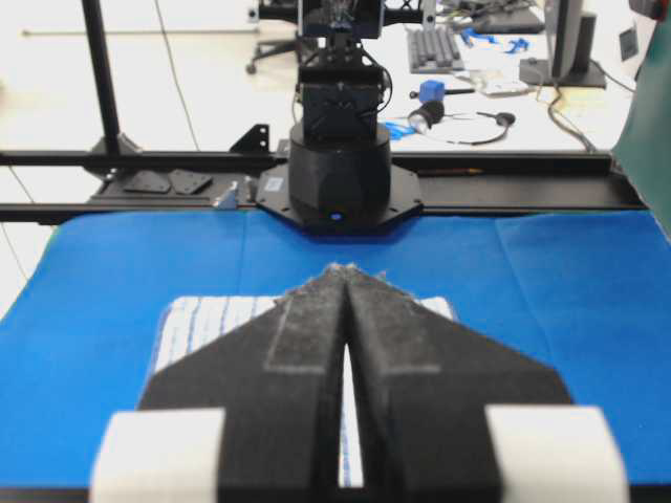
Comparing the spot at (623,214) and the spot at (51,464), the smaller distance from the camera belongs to the spot at (51,464).
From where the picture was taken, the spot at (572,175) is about 36.5 inches away.
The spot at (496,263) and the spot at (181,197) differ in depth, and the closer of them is the spot at (496,263).
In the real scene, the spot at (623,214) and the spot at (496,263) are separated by 8.3 inches, point to point.
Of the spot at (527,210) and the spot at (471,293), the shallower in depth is the spot at (471,293).
